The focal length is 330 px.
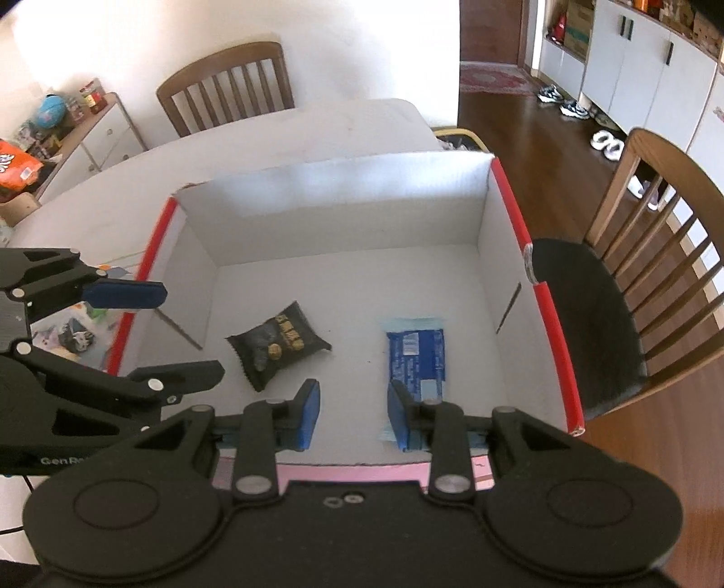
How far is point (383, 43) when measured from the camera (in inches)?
34.84

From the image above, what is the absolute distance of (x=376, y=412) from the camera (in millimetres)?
249

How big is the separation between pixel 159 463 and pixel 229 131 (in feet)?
1.959

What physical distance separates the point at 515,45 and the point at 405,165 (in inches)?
120.54

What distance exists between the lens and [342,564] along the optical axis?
3.8 cm

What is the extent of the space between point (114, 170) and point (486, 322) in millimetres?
745

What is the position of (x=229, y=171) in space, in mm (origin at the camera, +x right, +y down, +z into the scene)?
(-184, -200, 441)

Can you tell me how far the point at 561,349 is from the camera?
15.0 cm

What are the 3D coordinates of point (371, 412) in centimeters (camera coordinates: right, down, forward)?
(1.3, 8.0, 24.9)

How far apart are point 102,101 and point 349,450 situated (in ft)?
4.748

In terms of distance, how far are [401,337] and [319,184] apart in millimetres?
139

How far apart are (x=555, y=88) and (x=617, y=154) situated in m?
0.781

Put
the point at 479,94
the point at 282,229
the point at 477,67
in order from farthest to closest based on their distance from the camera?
the point at 477,67, the point at 479,94, the point at 282,229

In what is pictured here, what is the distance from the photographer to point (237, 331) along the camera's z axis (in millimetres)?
301

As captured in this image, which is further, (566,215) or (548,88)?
(548,88)

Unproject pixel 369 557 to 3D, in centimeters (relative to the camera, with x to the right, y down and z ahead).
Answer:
(0.2, 3.7, 4.0)

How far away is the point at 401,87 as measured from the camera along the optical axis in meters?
1.041

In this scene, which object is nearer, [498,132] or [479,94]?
[498,132]

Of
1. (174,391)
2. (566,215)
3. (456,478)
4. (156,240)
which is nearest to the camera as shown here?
(456,478)

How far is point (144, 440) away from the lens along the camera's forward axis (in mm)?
66

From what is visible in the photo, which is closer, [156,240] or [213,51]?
[156,240]

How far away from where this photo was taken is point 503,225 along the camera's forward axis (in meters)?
0.219

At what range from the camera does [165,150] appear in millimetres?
525
